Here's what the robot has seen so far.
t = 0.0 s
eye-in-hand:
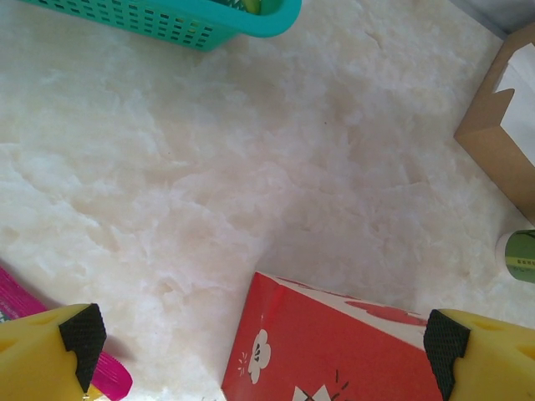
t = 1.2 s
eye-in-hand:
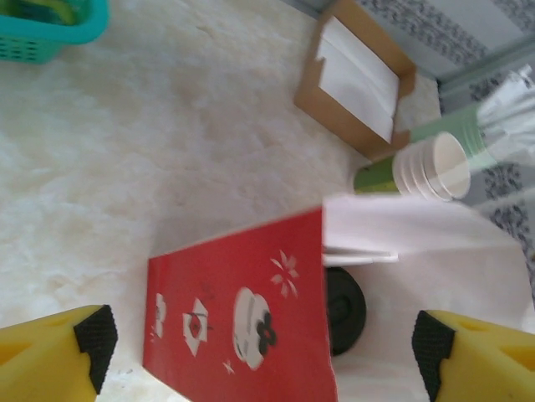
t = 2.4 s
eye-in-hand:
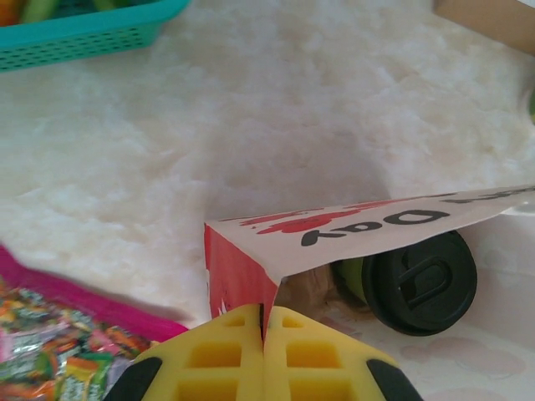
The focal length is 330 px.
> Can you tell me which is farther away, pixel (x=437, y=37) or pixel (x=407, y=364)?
Pixel (x=437, y=37)
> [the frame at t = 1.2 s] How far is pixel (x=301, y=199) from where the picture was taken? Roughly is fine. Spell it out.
Forty-eight centimetres
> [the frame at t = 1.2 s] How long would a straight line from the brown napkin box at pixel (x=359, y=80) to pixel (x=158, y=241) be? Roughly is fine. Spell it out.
Forty-four centimetres
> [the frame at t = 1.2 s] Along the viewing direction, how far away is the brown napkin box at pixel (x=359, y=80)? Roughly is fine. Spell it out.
Fifty-eight centimetres
